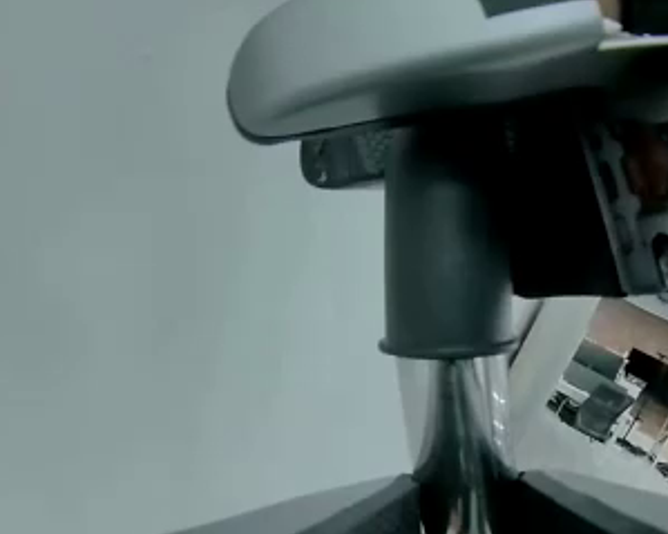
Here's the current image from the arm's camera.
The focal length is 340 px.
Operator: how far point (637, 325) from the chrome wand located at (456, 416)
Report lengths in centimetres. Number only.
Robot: 596.2
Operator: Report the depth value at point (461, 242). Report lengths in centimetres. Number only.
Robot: 8.2
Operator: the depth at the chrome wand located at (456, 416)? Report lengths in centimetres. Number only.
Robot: 7.9
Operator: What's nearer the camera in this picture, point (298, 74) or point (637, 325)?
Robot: point (298, 74)
